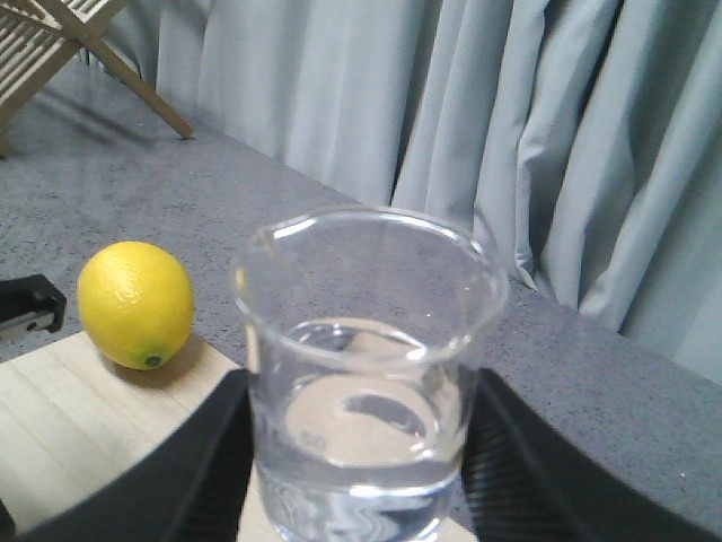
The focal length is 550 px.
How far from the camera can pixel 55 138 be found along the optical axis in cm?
69.3

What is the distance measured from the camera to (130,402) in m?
0.316

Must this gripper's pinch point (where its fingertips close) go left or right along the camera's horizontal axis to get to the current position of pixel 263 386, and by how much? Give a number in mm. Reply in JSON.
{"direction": "left", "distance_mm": 18}

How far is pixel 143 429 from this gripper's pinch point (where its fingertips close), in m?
0.229

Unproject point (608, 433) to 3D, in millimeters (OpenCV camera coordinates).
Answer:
(177, 126, 404)

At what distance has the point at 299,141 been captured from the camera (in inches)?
30.03

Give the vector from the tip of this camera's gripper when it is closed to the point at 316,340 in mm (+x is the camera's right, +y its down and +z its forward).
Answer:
(-11, -14, 1)

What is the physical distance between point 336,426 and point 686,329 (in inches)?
20.77

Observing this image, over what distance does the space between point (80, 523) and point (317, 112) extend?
2.304ft

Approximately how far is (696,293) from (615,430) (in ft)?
0.598

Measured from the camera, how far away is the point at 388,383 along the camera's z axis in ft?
0.297

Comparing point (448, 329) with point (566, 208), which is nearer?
point (448, 329)

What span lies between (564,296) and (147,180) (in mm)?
475

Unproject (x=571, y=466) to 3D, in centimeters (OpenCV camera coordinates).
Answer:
(2.9, 3.0, 7.9)

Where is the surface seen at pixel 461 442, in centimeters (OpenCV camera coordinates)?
(1.9, 3.5, 10.7)

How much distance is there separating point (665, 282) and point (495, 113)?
22.7 cm

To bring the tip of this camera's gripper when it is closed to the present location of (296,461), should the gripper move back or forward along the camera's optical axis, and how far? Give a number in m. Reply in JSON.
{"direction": "back", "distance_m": 0.020}

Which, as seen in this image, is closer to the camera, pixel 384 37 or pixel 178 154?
pixel 384 37

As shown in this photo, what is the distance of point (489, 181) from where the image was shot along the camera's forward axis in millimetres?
578

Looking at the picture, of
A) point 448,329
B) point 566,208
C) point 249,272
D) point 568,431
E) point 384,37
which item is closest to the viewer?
point 249,272

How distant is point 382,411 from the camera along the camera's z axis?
0.305 feet

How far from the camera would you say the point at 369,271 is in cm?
11.9

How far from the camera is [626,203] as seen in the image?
1.684 ft

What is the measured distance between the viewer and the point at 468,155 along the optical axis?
592 millimetres

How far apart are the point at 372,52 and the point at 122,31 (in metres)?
0.528

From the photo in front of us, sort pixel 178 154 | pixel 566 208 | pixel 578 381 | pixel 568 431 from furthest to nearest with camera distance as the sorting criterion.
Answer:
pixel 178 154
pixel 566 208
pixel 578 381
pixel 568 431
